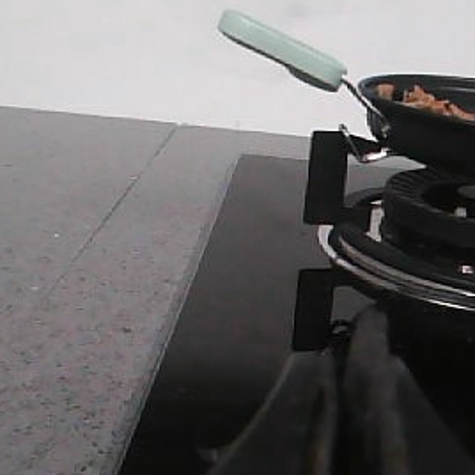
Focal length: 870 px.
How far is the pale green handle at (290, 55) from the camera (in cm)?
40.4
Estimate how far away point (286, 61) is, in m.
0.40
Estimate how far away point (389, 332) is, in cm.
37.4
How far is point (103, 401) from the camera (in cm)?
30.7
